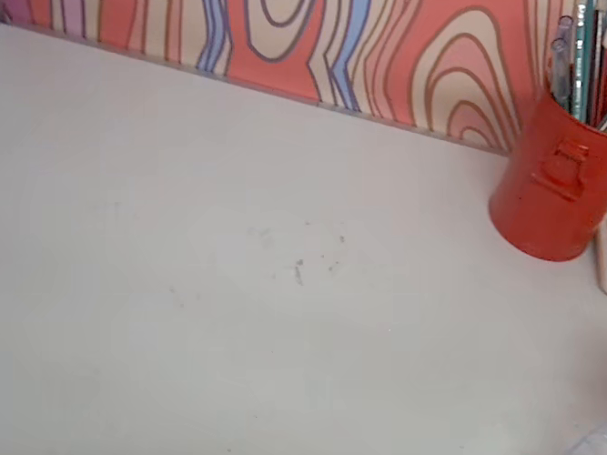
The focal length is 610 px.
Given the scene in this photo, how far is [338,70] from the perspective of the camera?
0.61 m

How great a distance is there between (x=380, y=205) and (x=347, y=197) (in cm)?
2.8

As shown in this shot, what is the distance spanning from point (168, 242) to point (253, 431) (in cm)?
15.2

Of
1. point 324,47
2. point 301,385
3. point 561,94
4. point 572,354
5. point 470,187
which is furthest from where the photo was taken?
point 324,47

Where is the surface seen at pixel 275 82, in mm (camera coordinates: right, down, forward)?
(-23, -129, 625)

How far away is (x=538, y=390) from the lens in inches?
15.37

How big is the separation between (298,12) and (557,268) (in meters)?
0.32

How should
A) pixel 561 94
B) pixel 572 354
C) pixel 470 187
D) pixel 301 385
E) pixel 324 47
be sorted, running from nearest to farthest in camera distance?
pixel 301 385, pixel 572 354, pixel 561 94, pixel 470 187, pixel 324 47

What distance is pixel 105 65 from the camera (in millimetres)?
587

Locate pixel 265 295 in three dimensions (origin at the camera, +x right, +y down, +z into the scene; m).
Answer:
(-0.023, 0.045, 0.419)

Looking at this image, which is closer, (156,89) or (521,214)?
(521,214)

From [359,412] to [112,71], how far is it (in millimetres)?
378

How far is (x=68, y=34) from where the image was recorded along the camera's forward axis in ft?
2.10

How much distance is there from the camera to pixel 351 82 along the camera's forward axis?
0.61 meters

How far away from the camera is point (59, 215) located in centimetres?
44.6

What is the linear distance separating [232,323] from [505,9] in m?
0.36

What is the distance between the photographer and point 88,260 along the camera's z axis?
42.1 centimetres

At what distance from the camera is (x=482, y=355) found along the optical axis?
0.41 meters

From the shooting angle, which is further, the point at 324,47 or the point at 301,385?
the point at 324,47

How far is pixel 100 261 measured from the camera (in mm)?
420

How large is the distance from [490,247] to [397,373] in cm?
15.5

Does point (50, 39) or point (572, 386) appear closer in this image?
point (572, 386)

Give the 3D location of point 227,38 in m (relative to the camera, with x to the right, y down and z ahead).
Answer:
(-0.066, -0.162, 0.610)
